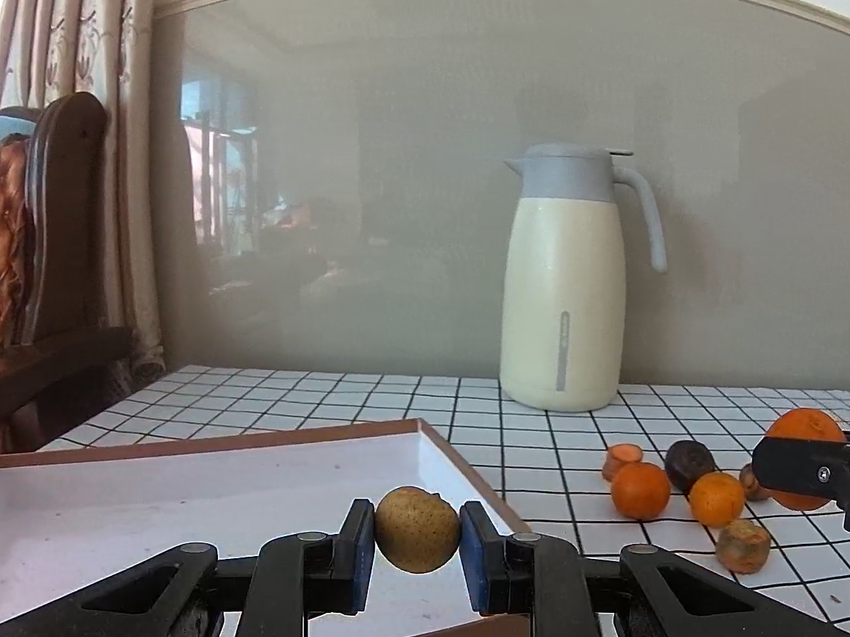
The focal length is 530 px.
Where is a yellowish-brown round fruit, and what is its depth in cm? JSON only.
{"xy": [416, 525], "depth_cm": 13.9}
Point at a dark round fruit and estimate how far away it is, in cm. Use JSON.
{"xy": [688, 461], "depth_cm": 35.8}
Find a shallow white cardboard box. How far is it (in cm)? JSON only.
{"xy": [45, 525], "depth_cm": 29.2}
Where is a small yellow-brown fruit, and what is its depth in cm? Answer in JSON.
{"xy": [743, 541], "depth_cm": 25.8}
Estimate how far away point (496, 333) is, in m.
0.653
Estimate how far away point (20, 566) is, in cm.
24.7
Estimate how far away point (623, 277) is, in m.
0.512
